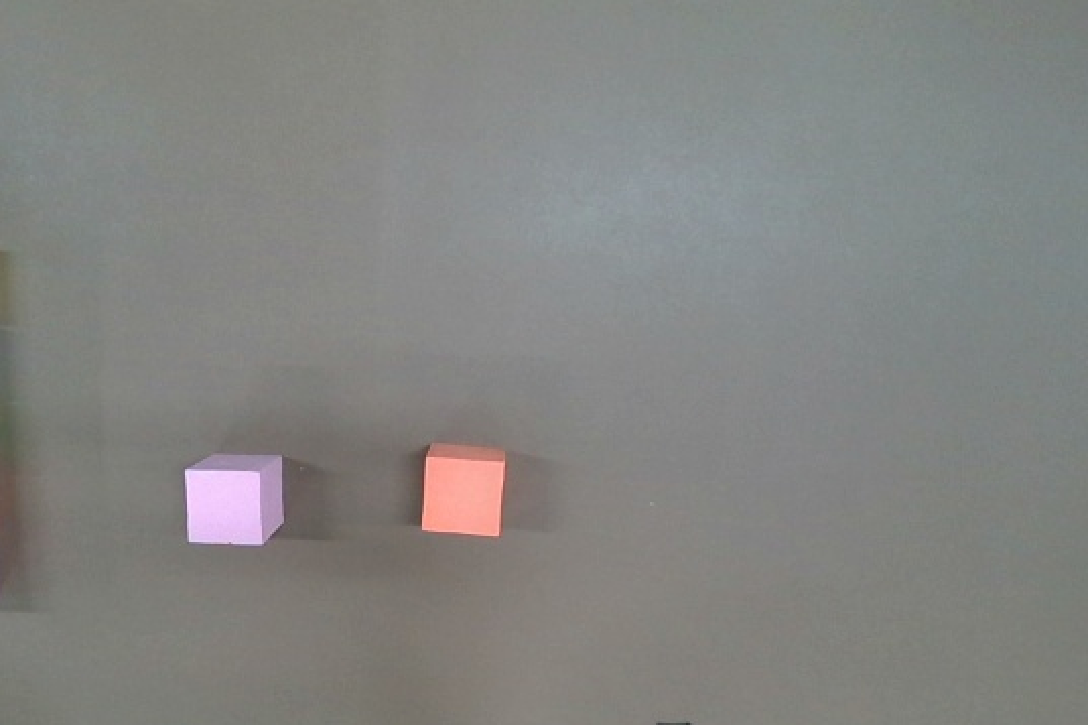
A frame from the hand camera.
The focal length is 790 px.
the purple block near (234,490) measured width (centimetres):
7.5
the purple block near (234,490) depth value (centimetres):
61.0
